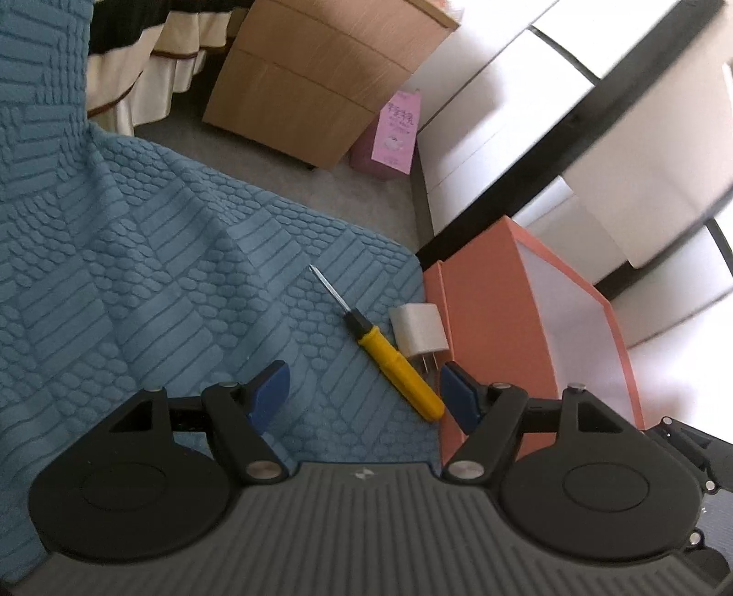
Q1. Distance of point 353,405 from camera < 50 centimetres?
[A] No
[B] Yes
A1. B

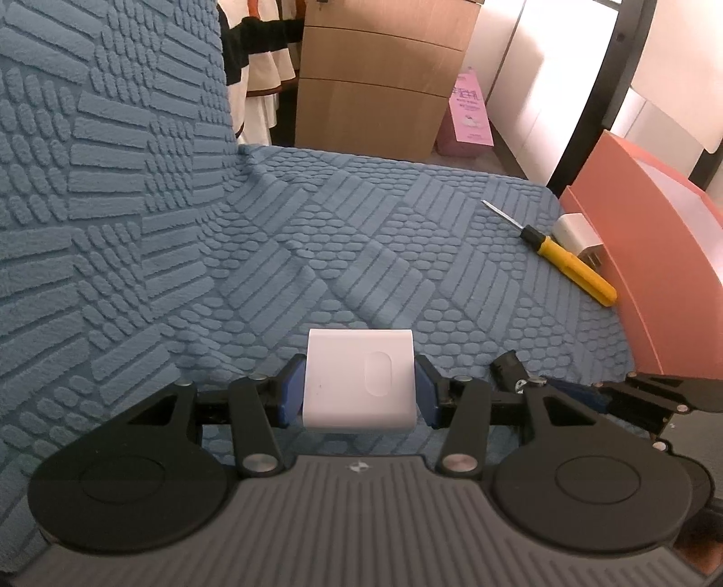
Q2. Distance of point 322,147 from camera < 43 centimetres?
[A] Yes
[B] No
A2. B

